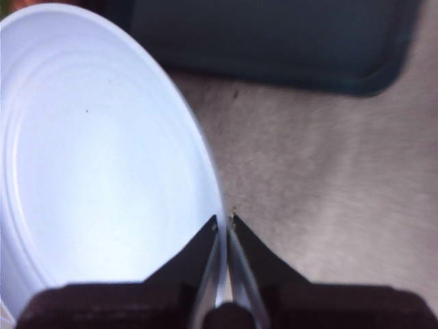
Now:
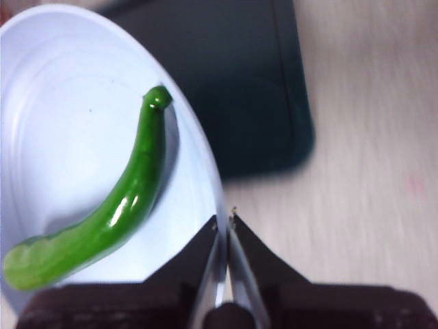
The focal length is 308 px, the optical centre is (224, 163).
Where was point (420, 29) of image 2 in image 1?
out of view
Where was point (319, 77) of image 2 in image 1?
[426, 15]
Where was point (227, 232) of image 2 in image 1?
on the gripper
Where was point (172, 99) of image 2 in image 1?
out of view
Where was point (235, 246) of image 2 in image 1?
on the gripper
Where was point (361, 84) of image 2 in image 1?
out of view
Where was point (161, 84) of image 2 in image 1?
out of view
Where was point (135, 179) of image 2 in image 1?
out of view
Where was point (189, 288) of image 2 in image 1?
on the gripper
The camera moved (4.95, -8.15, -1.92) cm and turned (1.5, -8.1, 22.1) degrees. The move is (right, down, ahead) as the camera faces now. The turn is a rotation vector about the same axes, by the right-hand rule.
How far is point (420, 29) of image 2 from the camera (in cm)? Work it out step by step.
Same point in image 1: out of view, so can't triangulate
Estimated depth ≈ 17.9 cm
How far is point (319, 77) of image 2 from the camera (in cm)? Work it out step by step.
Same point in image 1: (426, 15)
Lens distortion: small
Corrected for the turn = (426, 15) rotated by (-1.5, 8.1, -22.1) degrees = (411, -67)
Shift in y = -67 - 77 = -144 px
Pixels from centre = -67 - 163 = -230 px
Depth = (focal length * move down - pixels from centre * move ahead) / shift = (308 * (-8.15) - (-230) * (-1.92)) / (-144) = (-2510.2 - 441.6) / (-144) = -2951.8 / (-144) = 20.5 cm
